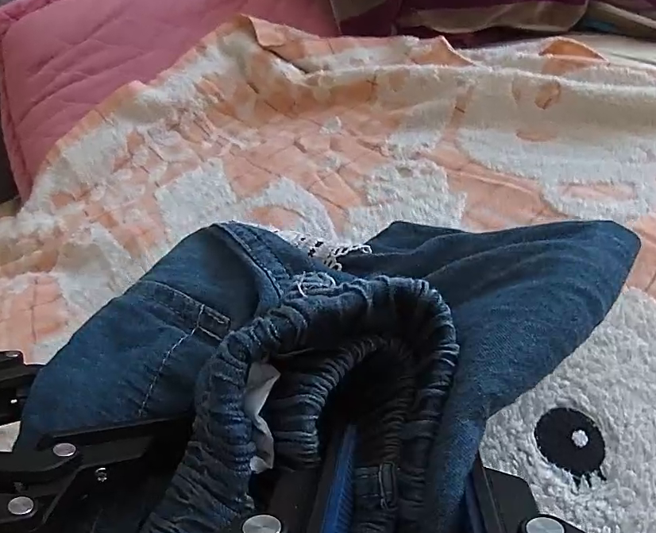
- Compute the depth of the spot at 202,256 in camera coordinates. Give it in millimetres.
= 183
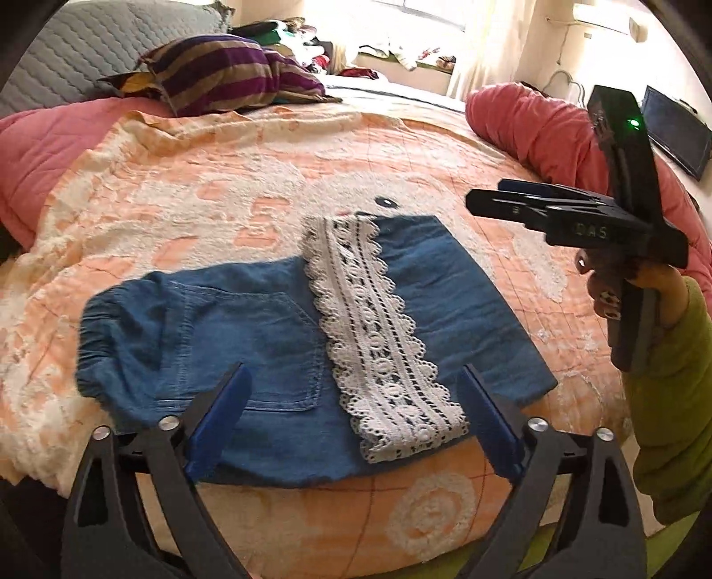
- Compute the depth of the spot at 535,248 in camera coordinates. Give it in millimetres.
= 352
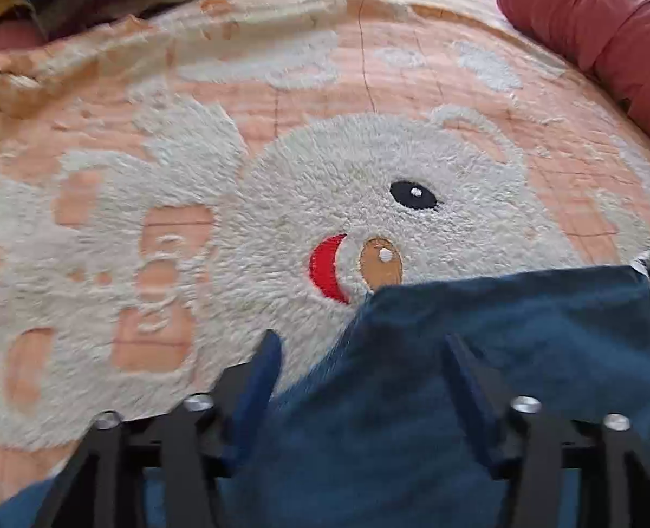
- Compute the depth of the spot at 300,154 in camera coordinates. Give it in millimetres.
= 223
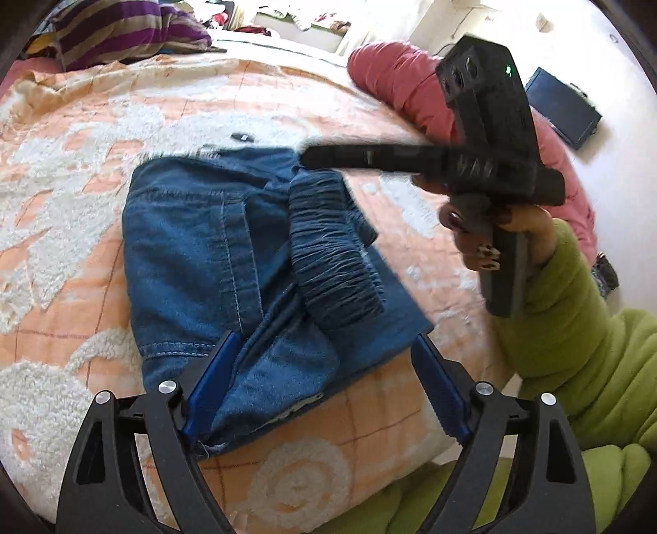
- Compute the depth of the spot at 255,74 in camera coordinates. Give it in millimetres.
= 440
